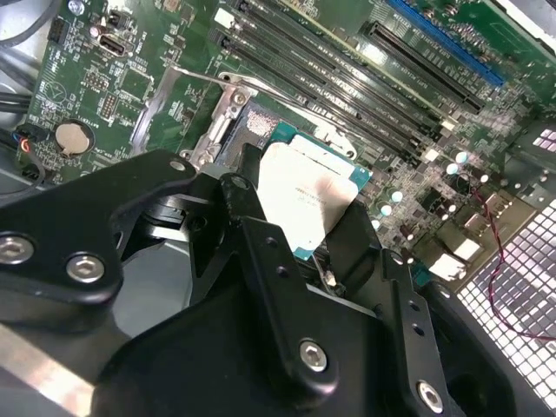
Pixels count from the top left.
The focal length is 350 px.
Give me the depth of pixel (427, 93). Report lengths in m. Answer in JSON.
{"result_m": 0.218}
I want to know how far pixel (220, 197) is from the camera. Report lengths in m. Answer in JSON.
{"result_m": 0.110}
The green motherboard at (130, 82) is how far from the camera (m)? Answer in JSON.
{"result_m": 0.207}
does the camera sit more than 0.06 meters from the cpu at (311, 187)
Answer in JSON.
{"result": true}
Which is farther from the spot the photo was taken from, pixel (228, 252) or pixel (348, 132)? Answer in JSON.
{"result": "pixel (348, 132)"}
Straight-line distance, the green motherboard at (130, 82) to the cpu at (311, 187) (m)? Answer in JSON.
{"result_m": 0.137}
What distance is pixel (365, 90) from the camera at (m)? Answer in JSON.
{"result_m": 0.214}
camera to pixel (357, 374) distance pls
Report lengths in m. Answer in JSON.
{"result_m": 0.074}
